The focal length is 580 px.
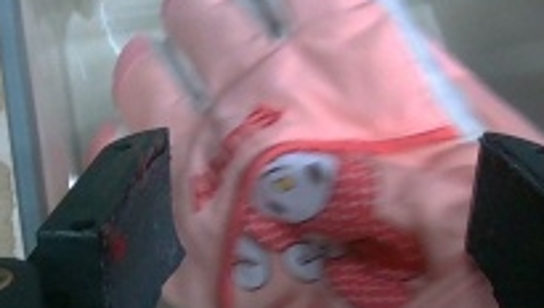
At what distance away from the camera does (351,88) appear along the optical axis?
0.120 metres

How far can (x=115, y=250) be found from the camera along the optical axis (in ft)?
0.235

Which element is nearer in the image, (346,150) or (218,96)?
(346,150)

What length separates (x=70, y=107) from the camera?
0.222m

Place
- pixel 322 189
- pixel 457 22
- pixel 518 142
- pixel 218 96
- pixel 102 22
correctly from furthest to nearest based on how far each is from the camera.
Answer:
1. pixel 457 22
2. pixel 102 22
3. pixel 218 96
4. pixel 322 189
5. pixel 518 142

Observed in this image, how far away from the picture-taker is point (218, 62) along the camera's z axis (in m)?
0.148

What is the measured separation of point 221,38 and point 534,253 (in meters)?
0.101

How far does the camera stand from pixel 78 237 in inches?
2.66

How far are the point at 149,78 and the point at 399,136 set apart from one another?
0.082m

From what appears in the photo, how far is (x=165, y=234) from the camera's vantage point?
0.292ft

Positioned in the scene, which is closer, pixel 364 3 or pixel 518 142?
pixel 518 142

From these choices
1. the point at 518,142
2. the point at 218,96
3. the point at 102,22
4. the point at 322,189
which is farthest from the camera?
the point at 102,22

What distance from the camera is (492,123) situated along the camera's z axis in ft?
0.414

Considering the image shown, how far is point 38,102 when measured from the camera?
0.147 m

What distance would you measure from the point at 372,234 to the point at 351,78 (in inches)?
1.36

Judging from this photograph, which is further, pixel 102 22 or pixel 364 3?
pixel 102 22

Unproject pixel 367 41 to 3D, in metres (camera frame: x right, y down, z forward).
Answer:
(0.020, -0.024, 0.121)

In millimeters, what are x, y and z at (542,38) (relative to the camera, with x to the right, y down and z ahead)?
(104, -45, 222)

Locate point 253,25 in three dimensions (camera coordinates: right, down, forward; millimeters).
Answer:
(-5, -33, 149)

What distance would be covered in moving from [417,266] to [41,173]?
0.295ft

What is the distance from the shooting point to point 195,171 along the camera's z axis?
13.5cm

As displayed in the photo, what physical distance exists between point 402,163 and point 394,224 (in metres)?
0.012

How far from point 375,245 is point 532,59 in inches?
6.28
